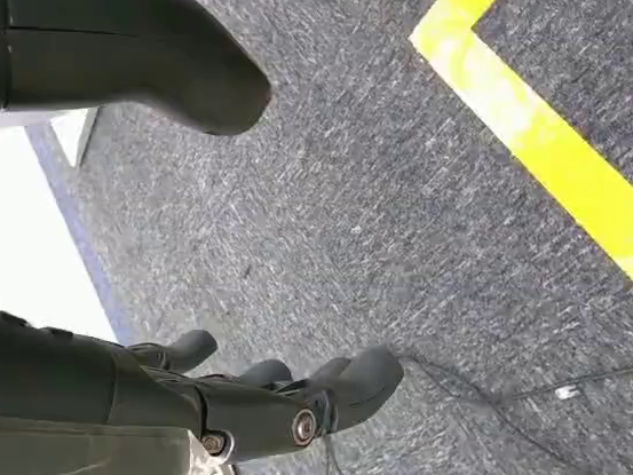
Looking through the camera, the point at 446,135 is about 0.70 m away.
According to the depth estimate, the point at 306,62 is 0.85 m from the camera.
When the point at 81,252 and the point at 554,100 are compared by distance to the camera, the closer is the point at 554,100.
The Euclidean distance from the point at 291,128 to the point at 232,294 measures 0.41 m.
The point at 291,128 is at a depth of 0.90 m.
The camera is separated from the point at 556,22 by 0.59 m.
